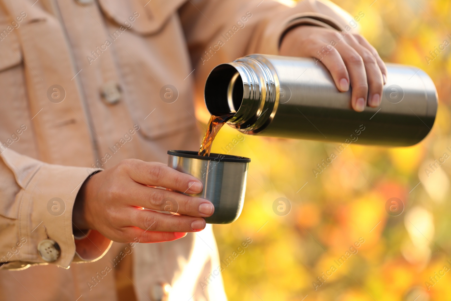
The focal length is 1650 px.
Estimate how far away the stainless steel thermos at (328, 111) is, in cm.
133.8
